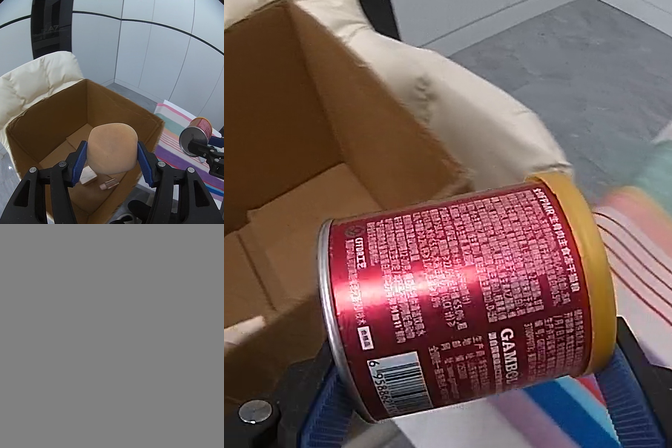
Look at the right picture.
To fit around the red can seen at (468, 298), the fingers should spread 60 mm.
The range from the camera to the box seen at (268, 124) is 414 mm.
